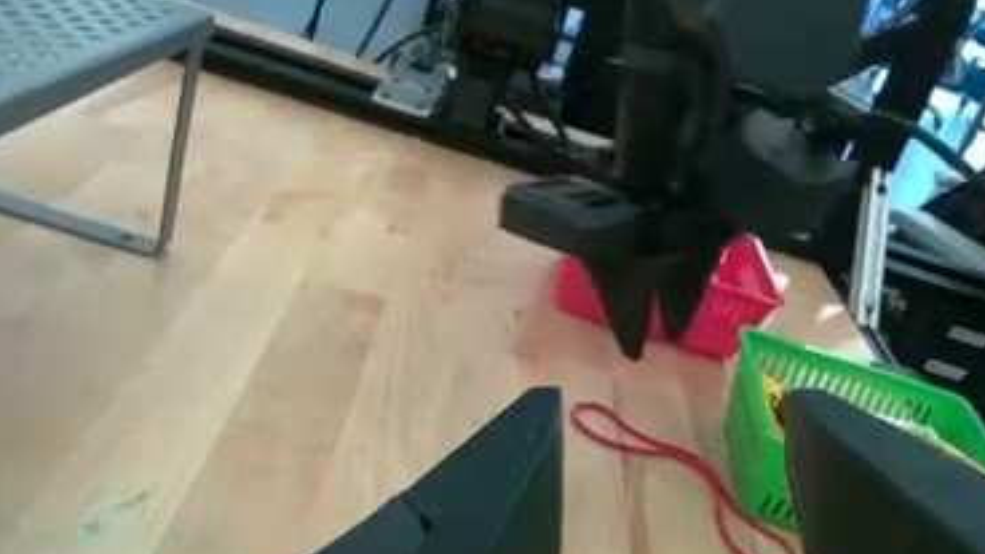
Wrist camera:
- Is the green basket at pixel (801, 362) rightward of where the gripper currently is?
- Yes.
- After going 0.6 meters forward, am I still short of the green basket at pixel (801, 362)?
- No.
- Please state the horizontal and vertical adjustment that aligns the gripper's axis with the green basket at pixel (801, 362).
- 0.107 meters right, 0.172 meters down.
